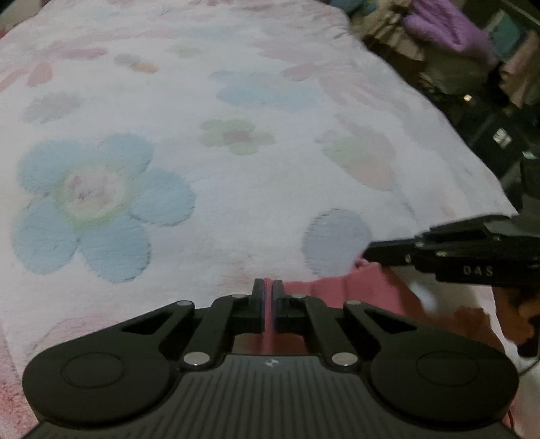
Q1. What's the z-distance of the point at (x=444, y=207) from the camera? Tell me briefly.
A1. The point at (x=444, y=207) appears at a camera distance of 12.2 inches.

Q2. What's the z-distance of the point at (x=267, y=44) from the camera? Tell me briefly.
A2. The point at (x=267, y=44) appears at a camera distance of 18.9 inches.

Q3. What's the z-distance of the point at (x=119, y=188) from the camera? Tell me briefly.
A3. The point at (x=119, y=188) appears at a camera distance of 6.2 inches.

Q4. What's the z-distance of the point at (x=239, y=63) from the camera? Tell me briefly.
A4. The point at (x=239, y=63) appears at a camera distance of 13.8 inches.

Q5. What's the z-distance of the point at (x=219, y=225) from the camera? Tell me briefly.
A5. The point at (x=219, y=225) appears at a camera distance of 6.7 inches.

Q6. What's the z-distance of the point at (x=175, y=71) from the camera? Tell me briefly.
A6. The point at (x=175, y=71) appears at a camera distance of 10.9 inches.

